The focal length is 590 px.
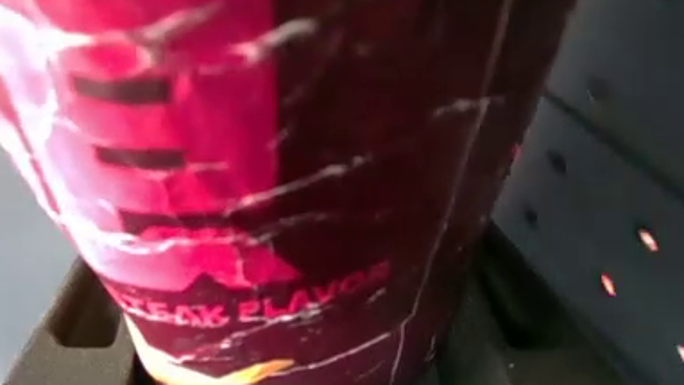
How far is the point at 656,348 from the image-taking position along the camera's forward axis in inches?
6.35

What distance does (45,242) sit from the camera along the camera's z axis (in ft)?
0.66

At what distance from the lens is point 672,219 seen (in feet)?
0.46

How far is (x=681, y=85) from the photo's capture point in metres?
0.12

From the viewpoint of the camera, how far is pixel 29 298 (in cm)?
19.0

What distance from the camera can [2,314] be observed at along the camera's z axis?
186mm

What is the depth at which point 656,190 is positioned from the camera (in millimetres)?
141

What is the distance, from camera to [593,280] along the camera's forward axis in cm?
17.3

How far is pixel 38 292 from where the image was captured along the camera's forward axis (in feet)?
0.62
